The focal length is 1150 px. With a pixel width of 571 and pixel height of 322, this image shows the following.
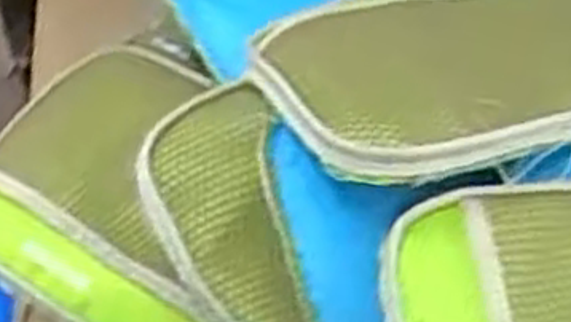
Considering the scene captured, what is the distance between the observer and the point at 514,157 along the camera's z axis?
413mm

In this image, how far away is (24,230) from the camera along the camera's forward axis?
19.47 inches

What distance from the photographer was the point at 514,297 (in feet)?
1.277

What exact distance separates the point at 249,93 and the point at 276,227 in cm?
6.3

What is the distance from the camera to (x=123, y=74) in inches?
22.50

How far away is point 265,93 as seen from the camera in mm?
452

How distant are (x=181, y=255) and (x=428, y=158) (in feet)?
0.337

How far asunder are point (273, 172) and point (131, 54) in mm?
165

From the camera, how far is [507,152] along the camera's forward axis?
1.348 ft

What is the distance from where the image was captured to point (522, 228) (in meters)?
0.405

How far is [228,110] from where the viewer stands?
461 millimetres

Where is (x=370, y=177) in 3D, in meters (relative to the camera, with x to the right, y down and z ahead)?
(0.030, 0.006, 0.404)

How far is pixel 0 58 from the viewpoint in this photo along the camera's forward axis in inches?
39.13

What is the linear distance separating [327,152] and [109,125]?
187 millimetres

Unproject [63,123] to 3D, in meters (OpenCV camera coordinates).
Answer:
(-0.112, -0.019, 0.591)

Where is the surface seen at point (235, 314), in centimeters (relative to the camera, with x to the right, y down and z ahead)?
(-1.9, 5.8, 43.0)
